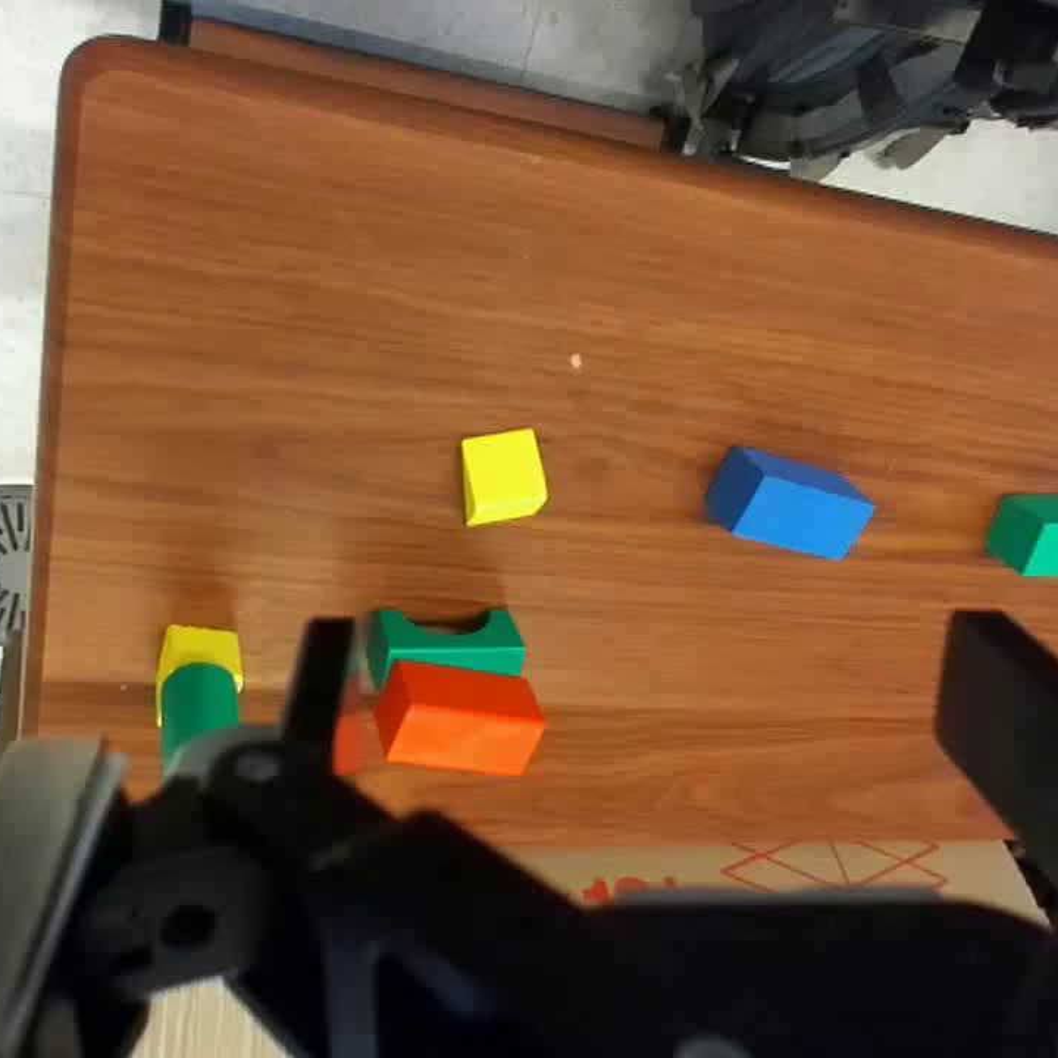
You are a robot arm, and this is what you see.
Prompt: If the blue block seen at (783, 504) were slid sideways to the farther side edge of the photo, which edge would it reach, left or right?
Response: left

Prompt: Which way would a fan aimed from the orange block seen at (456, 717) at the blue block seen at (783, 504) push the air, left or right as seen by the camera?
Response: right

